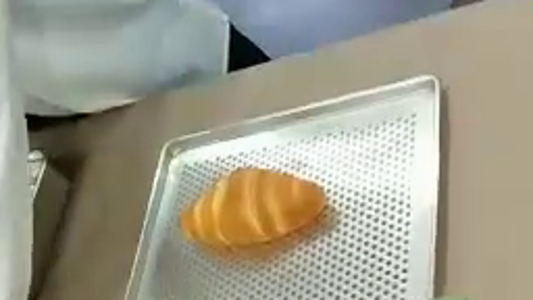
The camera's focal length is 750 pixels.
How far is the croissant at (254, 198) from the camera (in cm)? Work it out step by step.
True size ≈ 6.4 cm
Endpoints: (254, 169), (254, 244)
Apparent size = 244 − 169 = 75 px
Distance from the camera = focal length × true size ÷ apparent size = 750 × 6.4 ÷ 75 = 64.0 cm
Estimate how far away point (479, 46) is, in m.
0.635
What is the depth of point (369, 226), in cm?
59.5
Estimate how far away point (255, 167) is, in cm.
66.1
